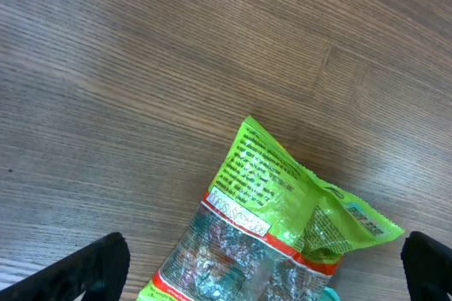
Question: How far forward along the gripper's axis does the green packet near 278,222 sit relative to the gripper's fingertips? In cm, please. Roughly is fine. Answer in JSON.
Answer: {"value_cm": 8}

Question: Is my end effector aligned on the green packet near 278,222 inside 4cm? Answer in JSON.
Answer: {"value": false}

